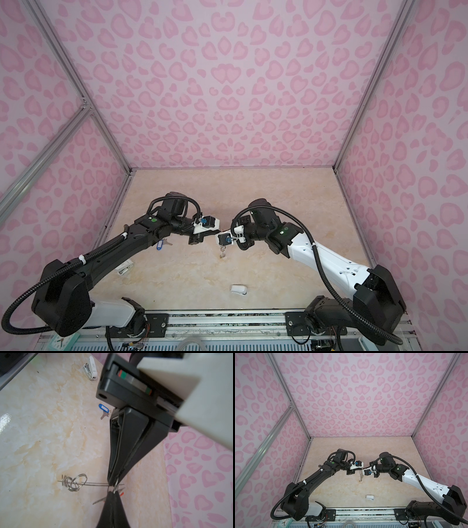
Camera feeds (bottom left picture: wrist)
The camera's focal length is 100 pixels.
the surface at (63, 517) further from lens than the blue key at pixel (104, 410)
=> Nope.
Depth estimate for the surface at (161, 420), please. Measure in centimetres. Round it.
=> 9 cm.
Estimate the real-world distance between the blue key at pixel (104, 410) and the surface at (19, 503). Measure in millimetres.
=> 342 mm.
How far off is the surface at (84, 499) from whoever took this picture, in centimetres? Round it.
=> 25 cm.
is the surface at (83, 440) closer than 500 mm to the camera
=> Yep.
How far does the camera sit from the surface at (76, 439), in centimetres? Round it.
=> 29 cm.
